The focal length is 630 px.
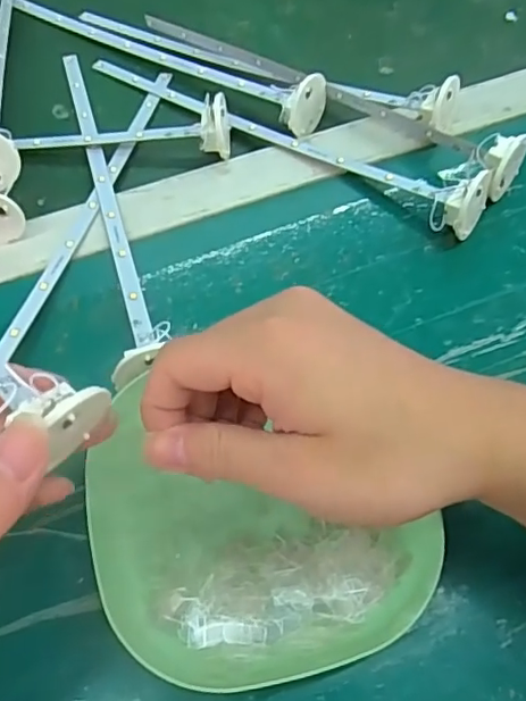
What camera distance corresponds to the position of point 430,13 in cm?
50.1

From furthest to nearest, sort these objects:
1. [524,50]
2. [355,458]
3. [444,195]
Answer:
[524,50] > [444,195] > [355,458]

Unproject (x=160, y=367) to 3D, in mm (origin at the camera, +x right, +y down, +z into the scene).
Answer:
(-35, 6, 219)

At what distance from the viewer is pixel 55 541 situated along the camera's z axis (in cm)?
28.6

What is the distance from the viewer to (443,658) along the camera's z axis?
0.264 meters

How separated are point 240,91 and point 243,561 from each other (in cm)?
30.9

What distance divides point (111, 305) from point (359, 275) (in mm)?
139

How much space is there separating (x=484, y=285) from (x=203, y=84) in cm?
24.0

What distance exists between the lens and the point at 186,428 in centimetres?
22.1

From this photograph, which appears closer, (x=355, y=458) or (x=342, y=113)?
(x=355, y=458)

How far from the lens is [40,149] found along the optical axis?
1.354 feet

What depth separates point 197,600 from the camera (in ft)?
0.876

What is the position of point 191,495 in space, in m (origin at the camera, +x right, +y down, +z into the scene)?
(-0.034, 0.069, 0.299)

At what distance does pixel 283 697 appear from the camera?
25.4 cm

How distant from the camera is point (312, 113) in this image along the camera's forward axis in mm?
416

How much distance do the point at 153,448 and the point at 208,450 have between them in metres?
0.020

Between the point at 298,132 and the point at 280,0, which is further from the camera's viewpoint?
the point at 280,0

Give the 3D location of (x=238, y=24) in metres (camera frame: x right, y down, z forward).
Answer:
(-0.019, -0.249, 0.489)

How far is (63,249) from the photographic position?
0.361 meters

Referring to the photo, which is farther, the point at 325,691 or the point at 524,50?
the point at 524,50

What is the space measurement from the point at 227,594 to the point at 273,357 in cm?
12.4

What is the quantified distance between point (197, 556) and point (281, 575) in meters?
0.039

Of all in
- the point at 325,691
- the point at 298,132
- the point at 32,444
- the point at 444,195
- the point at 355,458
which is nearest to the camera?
the point at 32,444
